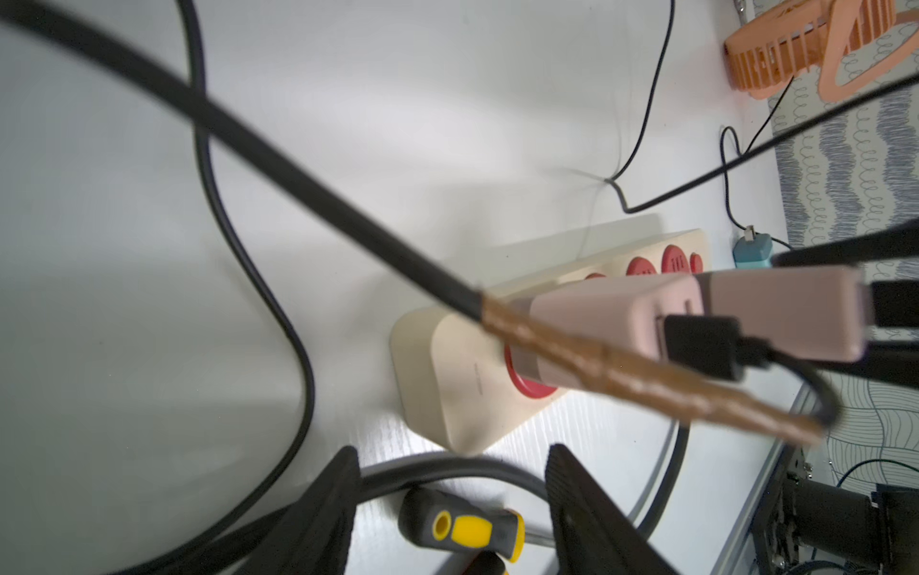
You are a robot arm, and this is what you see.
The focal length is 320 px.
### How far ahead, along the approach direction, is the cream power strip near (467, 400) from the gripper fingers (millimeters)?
13

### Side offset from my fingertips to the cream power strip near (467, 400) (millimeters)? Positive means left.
-4

